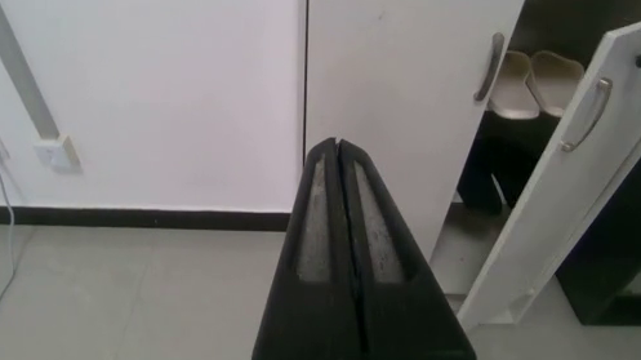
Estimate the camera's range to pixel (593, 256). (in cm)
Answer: 90.1
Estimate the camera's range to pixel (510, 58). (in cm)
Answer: 64.9
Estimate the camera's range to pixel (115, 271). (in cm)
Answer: 98.3
